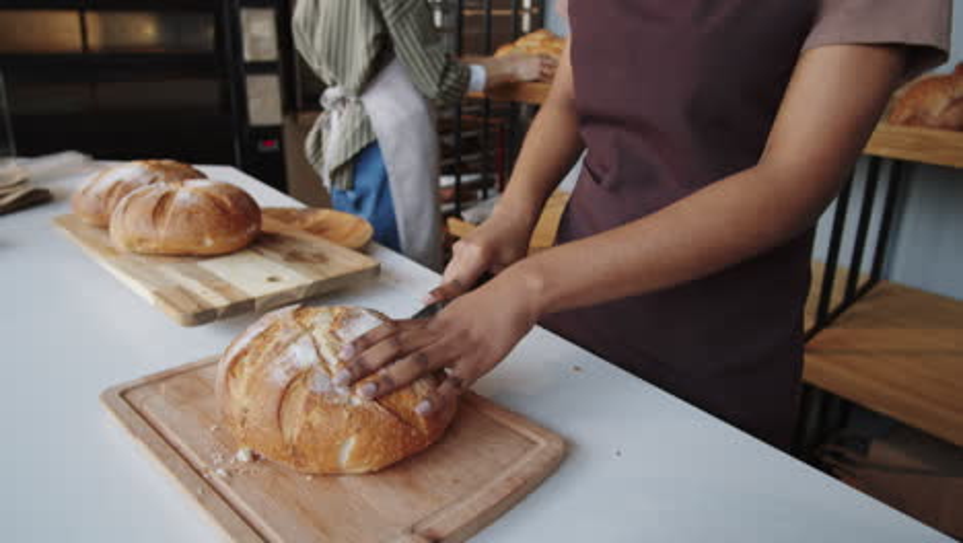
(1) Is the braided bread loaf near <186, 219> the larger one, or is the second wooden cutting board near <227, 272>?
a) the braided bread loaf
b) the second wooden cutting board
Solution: b)
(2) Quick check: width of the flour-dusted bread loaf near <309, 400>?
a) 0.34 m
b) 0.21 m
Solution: b)
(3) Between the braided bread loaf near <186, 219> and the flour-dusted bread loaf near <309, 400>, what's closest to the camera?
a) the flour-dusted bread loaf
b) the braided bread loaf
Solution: a)
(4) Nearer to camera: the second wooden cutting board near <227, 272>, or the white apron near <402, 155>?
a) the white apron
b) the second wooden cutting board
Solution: b)
